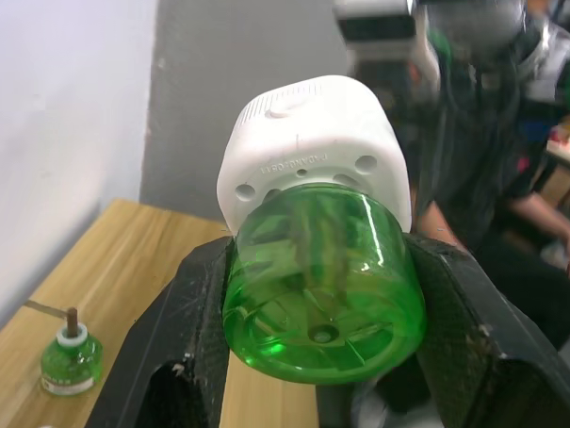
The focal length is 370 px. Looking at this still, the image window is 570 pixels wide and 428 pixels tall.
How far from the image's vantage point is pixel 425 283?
0.258 feet

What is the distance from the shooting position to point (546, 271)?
94.2 cm

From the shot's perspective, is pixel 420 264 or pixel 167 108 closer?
pixel 420 264

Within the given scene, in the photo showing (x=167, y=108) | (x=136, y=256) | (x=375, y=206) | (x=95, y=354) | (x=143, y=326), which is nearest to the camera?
(x=143, y=326)

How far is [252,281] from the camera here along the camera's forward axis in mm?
73

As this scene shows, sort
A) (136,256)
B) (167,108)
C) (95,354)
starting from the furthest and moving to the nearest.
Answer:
(167,108) > (136,256) > (95,354)

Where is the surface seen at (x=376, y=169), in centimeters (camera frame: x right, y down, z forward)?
(2.4, -1.2, 9.6)

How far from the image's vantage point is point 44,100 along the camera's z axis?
32.7 cm

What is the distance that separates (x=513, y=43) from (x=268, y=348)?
1.005 feet

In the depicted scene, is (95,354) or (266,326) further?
(95,354)

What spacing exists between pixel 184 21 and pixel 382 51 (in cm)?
45.3

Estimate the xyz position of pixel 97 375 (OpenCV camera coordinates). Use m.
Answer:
(-0.147, 0.126, 0.288)

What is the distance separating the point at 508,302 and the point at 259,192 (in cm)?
6.3

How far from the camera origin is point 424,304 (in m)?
0.076

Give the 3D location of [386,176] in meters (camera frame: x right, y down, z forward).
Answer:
(0.027, -0.010, 0.098)

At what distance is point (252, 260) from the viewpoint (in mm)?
79

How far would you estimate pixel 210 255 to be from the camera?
0.083m

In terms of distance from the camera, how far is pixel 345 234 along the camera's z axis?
78mm

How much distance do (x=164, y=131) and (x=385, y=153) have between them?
1.921 feet

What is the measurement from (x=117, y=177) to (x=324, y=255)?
0.543 m

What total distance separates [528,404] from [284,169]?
0.228 feet

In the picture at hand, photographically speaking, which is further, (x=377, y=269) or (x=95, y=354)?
(x=95, y=354)

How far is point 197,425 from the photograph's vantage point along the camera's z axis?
2.46 inches
